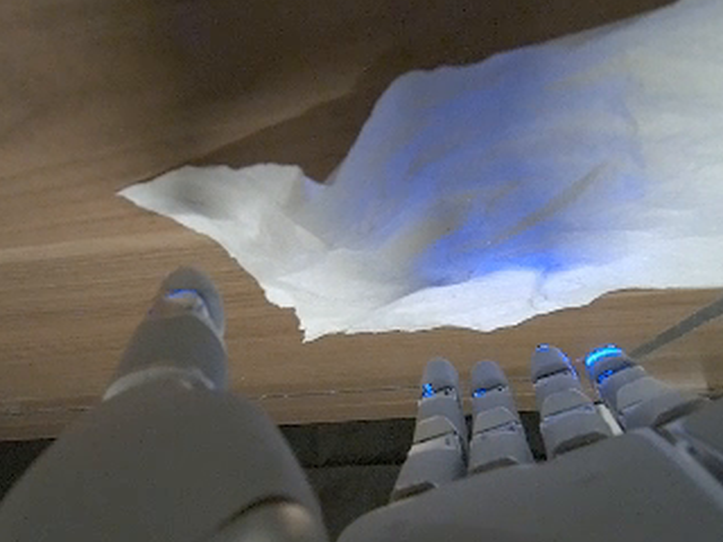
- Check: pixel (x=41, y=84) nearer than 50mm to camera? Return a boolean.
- False
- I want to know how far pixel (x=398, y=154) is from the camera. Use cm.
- About 14.4cm from the camera.
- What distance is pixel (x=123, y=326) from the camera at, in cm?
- I'd estimate 27.6cm.
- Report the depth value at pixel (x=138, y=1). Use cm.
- It's about 10.1cm away.
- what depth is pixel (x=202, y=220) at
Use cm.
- About 17.0cm from the camera.
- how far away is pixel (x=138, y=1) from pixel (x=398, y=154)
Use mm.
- roughly 70mm
